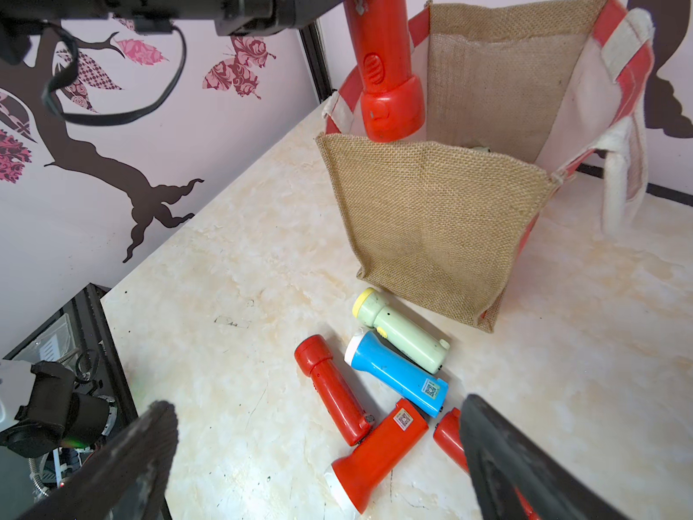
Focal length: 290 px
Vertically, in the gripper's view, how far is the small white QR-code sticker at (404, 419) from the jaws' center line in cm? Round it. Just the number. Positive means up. -20
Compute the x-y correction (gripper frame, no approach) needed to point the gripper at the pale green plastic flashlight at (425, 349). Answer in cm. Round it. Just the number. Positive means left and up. (-12, -16)
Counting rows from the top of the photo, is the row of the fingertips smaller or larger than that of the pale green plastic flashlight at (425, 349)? larger
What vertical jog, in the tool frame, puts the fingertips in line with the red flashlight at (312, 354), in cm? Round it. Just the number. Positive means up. -19
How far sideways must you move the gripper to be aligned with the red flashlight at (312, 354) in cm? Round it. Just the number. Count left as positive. +1
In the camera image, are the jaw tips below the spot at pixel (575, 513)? no
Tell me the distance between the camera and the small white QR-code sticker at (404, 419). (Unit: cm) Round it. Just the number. 31
